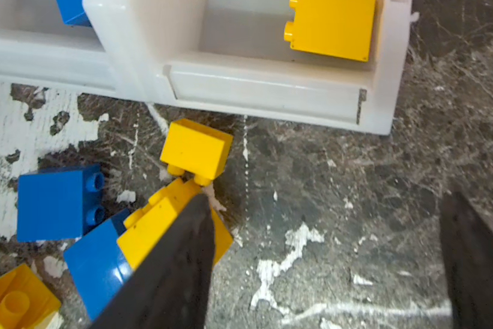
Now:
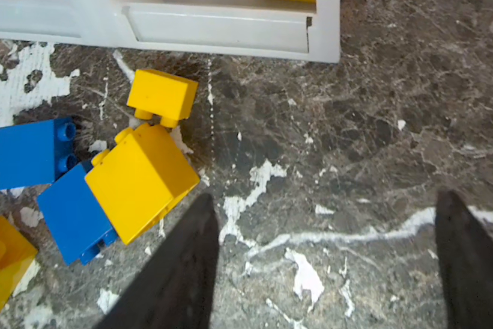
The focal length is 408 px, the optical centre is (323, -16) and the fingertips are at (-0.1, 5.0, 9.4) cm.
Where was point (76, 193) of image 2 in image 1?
[106, 253]
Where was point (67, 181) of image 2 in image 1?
[96, 238]
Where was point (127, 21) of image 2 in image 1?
[168, 82]
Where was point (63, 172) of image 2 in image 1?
[92, 227]
